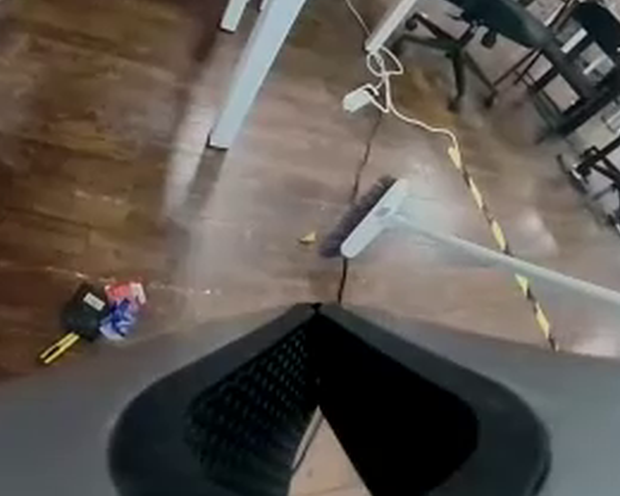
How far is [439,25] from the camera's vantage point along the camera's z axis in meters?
1.800

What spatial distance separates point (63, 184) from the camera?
0.664m

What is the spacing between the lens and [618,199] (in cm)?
223.0

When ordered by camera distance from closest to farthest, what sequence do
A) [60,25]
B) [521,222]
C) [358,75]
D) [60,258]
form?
1. [60,258]
2. [60,25]
3. [358,75]
4. [521,222]

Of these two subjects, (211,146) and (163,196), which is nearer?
(163,196)

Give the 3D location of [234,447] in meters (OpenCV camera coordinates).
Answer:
(-0.018, 0.049, 0.088)

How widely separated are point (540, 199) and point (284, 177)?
52.68 inches

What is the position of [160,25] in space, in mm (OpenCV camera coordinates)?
(-478, -670, 919)

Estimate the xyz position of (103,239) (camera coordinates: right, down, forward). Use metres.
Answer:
(-0.411, 0.001, 0.678)

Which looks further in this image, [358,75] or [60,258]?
[358,75]

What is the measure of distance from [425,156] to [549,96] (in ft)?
6.367

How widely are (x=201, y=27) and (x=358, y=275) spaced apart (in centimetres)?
92.2

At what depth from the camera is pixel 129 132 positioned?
0.772 metres

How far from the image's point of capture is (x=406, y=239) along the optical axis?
3.484ft

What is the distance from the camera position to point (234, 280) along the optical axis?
30.93 inches

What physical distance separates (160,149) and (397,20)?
3.573ft

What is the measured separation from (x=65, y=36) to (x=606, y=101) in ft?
9.519

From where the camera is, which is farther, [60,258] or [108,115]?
[108,115]

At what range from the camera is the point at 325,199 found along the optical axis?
3.217 ft

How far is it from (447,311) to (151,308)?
0.772 m

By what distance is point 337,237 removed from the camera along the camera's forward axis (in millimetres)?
949

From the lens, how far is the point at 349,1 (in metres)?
1.521

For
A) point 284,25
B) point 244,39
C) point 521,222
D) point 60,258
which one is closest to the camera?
point 284,25
